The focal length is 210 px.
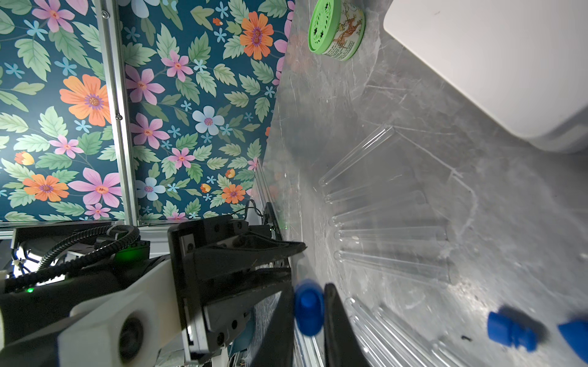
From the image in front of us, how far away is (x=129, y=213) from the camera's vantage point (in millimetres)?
707

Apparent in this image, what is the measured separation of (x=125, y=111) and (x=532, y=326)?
78.9 centimetres

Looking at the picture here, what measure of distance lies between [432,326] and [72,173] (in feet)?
3.026

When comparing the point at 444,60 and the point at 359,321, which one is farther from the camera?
the point at 359,321

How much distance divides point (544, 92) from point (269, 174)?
1.833ft

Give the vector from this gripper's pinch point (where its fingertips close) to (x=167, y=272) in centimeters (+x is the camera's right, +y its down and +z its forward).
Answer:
(-10.7, 1.8, 6.6)

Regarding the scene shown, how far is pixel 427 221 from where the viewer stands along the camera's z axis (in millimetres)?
181

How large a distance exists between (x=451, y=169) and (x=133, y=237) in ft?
1.080

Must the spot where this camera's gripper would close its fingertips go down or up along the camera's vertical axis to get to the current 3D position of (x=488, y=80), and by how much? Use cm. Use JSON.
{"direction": "up", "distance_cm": 9.7}

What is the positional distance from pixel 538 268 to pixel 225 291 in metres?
0.212

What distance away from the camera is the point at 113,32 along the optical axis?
0.466m

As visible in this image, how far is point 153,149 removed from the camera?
2.139 feet

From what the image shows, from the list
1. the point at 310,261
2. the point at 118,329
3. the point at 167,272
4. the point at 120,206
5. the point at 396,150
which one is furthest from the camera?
the point at 120,206

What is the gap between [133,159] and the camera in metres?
0.652

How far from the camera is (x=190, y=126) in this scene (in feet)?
2.119

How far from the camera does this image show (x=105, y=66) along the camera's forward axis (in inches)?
19.01

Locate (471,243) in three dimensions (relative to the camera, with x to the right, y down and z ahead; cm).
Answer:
(12.3, 4.5, 15.2)

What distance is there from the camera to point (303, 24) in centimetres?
45.6

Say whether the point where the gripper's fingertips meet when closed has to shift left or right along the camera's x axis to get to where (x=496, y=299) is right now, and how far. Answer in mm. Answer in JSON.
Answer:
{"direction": "right", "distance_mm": 127}

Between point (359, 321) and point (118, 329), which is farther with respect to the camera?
point (359, 321)

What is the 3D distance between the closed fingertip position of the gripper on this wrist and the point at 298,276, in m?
0.326

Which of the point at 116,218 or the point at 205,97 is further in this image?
the point at 116,218

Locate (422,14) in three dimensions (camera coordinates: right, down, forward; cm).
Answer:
(7.9, -10.2, 13.8)

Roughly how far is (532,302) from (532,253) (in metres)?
0.026

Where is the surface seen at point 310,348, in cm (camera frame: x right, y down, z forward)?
(1.2, 26.0, 33.9)

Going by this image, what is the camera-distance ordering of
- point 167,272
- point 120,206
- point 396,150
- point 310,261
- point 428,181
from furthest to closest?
point 120,206
point 310,261
point 396,150
point 428,181
point 167,272

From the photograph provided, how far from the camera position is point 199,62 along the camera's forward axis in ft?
1.854
